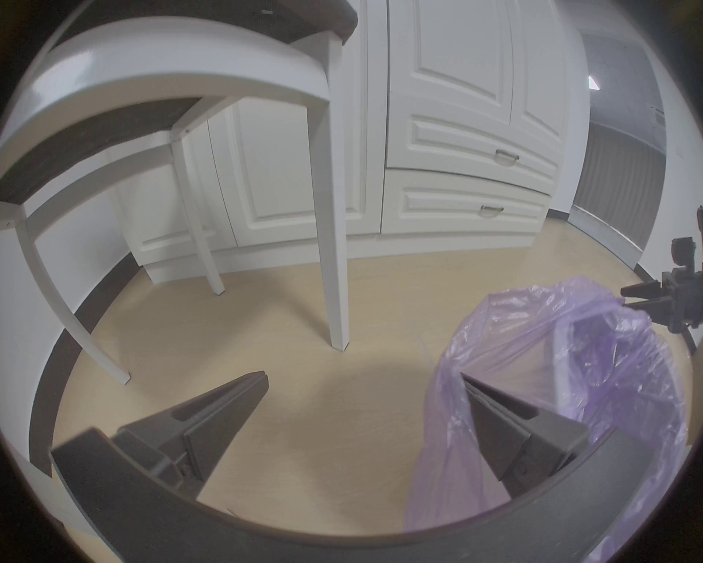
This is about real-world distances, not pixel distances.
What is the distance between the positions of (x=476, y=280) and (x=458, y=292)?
0.100 metres

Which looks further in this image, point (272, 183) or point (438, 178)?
point (438, 178)

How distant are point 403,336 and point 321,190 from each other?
0.300 meters

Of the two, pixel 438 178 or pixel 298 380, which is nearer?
pixel 298 380

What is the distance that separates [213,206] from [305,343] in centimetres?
40.7

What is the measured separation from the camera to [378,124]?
0.352m

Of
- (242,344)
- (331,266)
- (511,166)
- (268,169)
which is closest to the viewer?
(331,266)

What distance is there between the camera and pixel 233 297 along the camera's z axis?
0.447 metres

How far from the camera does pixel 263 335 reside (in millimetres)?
358

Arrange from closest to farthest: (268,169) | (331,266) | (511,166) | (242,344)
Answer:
(331,266) → (242,344) → (268,169) → (511,166)

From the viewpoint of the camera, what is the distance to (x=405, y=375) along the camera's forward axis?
29.3 cm

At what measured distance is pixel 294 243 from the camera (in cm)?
51.6

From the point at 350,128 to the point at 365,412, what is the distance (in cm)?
54.5

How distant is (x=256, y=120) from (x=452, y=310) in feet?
1.999

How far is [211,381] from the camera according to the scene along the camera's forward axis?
0.885ft

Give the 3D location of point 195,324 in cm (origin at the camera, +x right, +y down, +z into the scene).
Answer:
(-37.1, 10.1, 37.0)

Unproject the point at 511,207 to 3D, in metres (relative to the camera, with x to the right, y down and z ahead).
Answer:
(0.589, -0.273, 0.537)

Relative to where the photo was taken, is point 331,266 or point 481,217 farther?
point 481,217

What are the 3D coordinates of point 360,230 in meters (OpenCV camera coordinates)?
(0.026, -0.144, 0.517)

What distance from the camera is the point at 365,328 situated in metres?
0.375

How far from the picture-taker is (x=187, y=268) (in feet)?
1.605

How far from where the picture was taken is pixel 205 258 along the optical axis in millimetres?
387

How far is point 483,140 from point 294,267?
66.4cm
